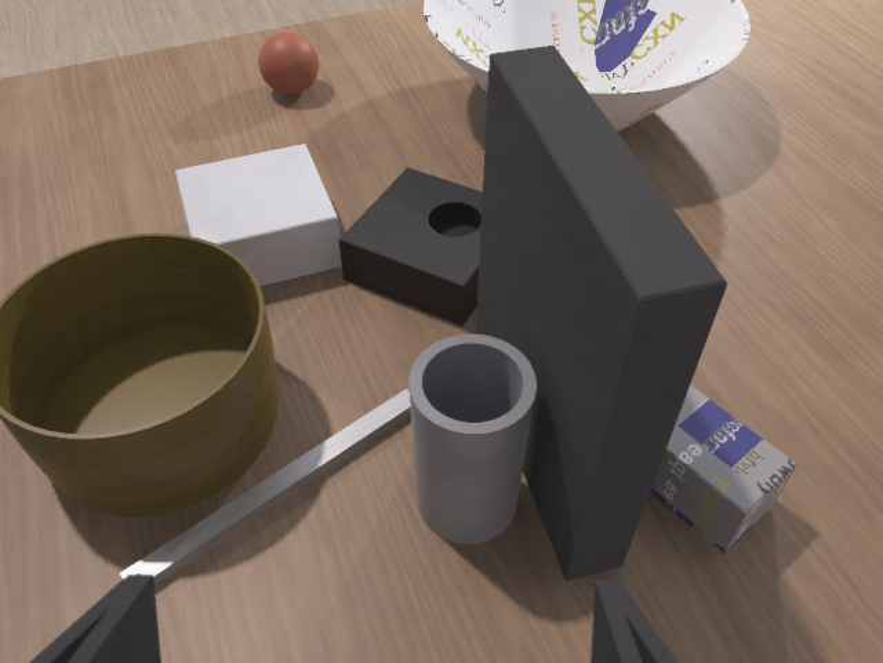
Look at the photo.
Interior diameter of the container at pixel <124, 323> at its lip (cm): 11.4
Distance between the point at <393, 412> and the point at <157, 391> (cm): 11.7
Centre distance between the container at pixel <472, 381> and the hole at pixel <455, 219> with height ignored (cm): 15.7
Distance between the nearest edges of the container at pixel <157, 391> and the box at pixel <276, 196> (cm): 2.0
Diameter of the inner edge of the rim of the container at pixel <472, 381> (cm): 3.7
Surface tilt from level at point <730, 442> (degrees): 0
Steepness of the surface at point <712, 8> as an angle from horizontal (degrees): 53
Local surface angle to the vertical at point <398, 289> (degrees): 0
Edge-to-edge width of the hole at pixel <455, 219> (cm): 3.0
